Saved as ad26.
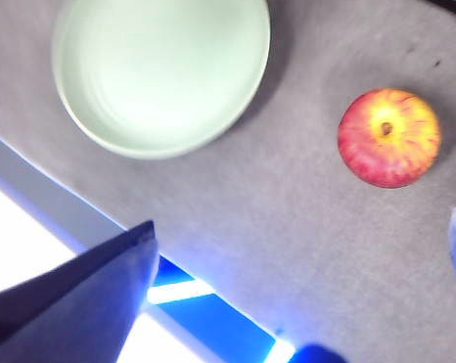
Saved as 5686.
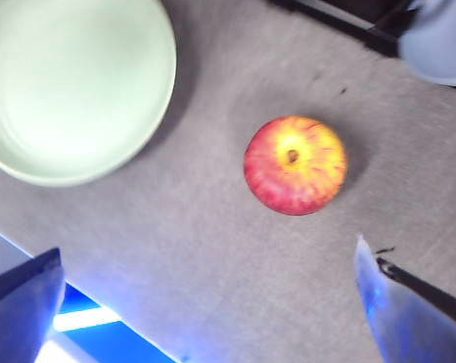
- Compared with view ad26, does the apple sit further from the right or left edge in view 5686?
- right
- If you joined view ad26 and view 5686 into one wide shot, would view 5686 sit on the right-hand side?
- yes
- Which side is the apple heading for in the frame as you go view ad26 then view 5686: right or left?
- left
